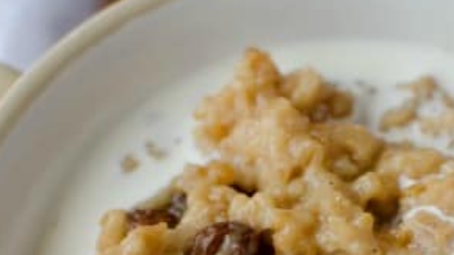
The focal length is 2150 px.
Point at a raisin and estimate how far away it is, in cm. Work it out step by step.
Pixel: (229, 247)
Edges: (188, 251), (271, 244)
Apparent size = √((271 - 188)² + (251 - 244)²) = 83 px
Actual size ≈ 1.5 cm
Distance = focal length · actual size / apparent size = 2150 · 1.5 / 83 = 38.9 cm
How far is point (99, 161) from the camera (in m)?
0.422
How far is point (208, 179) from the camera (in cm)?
39.5
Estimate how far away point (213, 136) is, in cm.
40.6
